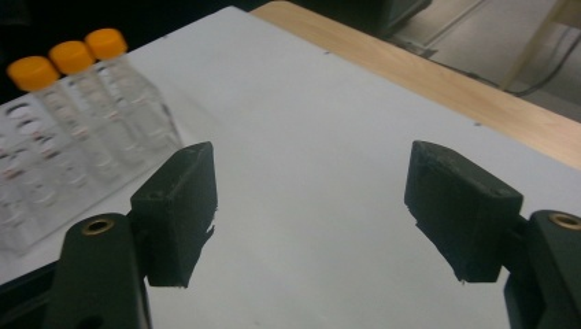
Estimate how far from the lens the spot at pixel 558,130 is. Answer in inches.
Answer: 12.9 in.
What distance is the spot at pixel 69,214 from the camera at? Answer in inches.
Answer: 9.7 in.
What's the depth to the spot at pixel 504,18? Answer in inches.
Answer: 71.0 in.
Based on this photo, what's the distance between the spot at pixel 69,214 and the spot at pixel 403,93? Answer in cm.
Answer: 34.9 cm.
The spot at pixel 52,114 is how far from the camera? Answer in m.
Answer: 0.215 m.
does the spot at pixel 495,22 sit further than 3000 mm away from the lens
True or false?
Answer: False.
